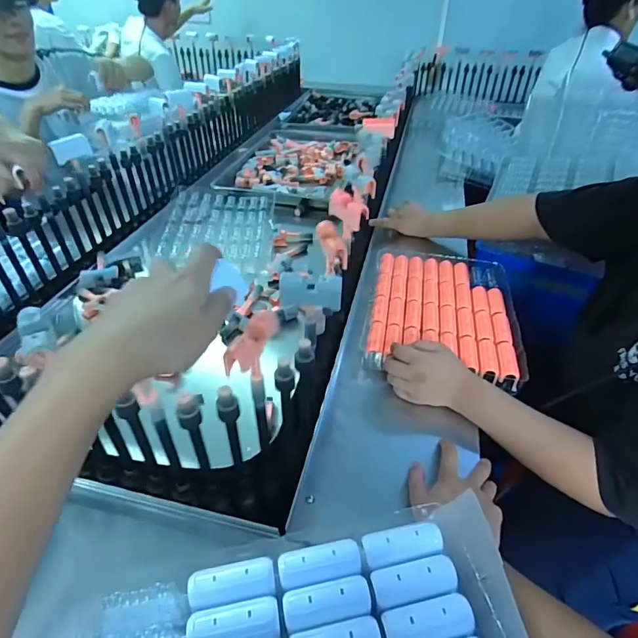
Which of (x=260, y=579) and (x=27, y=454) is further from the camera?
(x=260, y=579)

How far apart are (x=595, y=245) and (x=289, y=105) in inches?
72.87

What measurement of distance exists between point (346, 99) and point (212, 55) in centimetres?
87.3

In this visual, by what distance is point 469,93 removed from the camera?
234.3 cm

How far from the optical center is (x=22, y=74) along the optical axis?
51.44 inches

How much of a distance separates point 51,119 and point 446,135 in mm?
1229

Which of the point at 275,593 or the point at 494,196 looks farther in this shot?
the point at 494,196

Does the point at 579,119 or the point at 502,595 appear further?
the point at 579,119

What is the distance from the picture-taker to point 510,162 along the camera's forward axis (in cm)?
119.9

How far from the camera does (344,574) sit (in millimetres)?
382

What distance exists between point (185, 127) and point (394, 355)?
3.469ft

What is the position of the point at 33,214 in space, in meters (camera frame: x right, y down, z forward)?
(-0.562, -0.206, 0.827)

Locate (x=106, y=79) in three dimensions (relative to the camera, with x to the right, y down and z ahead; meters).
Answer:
(-0.551, -0.622, 1.092)

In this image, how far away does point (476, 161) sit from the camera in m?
1.434

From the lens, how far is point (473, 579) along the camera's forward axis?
380 mm

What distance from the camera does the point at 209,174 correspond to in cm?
141.8

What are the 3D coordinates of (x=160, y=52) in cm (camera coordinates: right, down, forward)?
(-73.7, -123.7, 195.7)

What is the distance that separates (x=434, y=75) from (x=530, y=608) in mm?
2628

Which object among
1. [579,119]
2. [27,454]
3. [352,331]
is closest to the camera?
[27,454]

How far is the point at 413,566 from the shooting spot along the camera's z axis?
0.384 metres

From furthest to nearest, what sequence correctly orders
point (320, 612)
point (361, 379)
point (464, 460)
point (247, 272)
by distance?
1. point (247, 272)
2. point (361, 379)
3. point (464, 460)
4. point (320, 612)

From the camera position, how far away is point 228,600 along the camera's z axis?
14.60 inches

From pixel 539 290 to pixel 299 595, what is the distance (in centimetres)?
96.6
